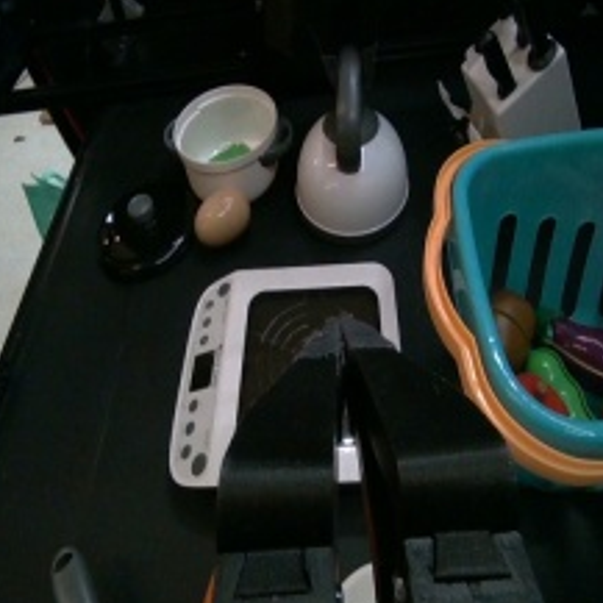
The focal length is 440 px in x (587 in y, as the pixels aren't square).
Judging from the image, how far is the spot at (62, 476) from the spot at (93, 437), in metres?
0.030m.
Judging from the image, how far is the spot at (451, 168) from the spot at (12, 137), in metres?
2.302m.
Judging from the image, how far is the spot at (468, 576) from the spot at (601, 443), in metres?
0.160m.
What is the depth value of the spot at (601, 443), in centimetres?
18.8cm.
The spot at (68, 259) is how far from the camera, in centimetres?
48.8cm.
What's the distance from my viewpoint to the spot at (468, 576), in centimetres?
6.9cm.
